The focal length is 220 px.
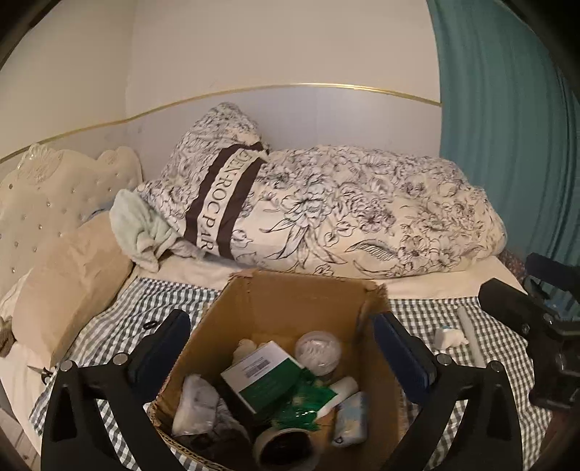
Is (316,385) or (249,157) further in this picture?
(249,157)

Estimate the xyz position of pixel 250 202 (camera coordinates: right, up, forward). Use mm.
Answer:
(-72, 108, 513)

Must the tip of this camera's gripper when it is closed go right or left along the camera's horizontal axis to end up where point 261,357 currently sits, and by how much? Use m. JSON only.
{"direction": "left", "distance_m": 0.026}

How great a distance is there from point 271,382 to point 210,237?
1.202ft

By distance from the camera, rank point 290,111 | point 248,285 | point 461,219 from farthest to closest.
point 290,111 > point 461,219 > point 248,285

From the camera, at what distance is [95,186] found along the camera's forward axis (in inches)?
37.87

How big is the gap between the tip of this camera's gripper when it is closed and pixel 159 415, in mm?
176

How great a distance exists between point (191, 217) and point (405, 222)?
544 mm

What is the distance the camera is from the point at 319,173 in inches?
23.28

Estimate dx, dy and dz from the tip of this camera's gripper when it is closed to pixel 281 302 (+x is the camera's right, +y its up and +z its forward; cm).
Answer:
(0.0, -5.3, 22.7)

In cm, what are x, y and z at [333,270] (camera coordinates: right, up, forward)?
(12.1, -5.1, 51.0)

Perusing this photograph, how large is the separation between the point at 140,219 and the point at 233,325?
0.50m

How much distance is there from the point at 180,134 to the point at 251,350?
1386mm

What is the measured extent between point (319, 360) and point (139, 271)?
0.58 m

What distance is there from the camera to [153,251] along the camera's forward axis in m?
0.60

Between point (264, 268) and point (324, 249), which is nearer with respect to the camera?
point (324, 249)

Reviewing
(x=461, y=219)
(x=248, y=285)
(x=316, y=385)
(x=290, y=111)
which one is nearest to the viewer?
(x=316, y=385)

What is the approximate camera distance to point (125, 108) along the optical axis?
1132 millimetres

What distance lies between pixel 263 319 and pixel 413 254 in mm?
393

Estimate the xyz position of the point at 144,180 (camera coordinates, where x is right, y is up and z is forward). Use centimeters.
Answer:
(-103.6, 52.2, 141.7)

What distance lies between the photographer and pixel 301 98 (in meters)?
0.99

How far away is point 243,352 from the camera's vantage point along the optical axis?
0.31 metres

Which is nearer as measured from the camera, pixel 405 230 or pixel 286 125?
pixel 405 230

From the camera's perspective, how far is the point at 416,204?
0.57 m

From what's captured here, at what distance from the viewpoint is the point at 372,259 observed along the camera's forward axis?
495mm

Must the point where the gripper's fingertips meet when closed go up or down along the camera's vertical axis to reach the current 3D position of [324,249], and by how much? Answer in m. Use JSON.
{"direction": "up", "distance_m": 0.033}

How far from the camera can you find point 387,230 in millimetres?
503
